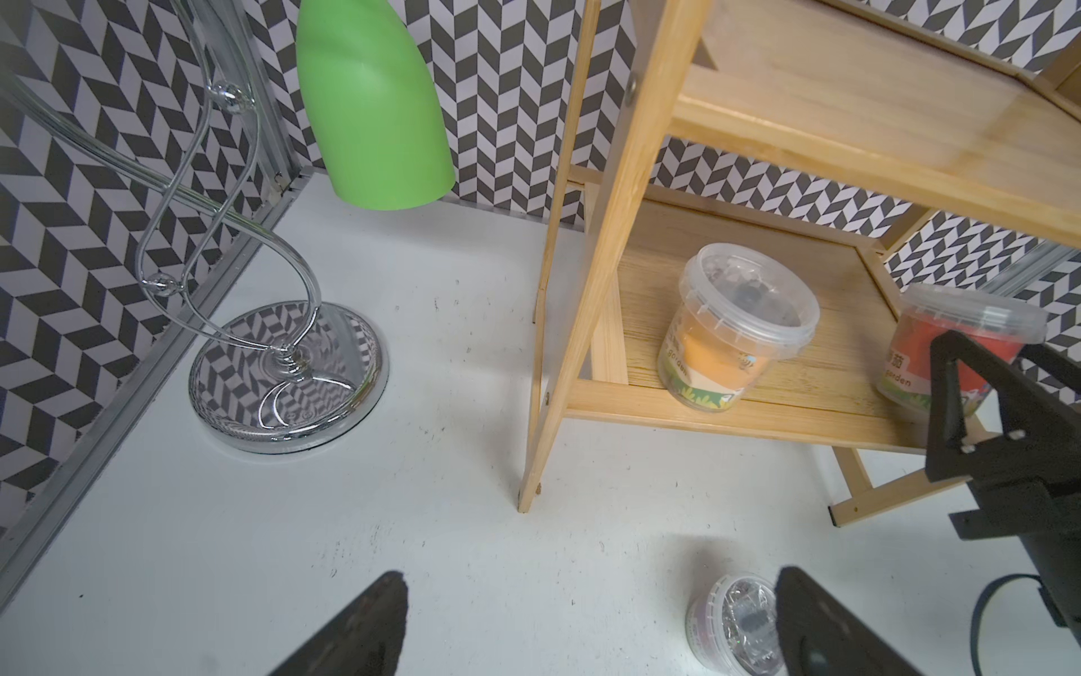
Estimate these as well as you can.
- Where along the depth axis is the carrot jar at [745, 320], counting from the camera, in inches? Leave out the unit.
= 6.6
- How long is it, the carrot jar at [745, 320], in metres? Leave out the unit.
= 0.086
